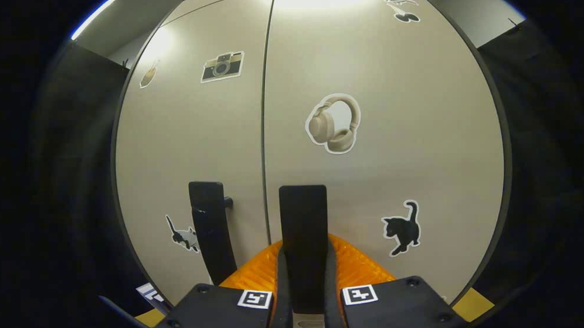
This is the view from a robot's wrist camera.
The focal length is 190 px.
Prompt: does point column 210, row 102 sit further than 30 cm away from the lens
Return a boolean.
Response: False

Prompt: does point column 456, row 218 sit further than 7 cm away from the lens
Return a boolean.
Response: True

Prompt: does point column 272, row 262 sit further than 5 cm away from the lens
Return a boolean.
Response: True

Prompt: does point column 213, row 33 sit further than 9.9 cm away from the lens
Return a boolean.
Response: True

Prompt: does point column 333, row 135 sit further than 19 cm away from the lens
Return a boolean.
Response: False

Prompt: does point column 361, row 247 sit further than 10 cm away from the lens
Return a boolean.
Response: True

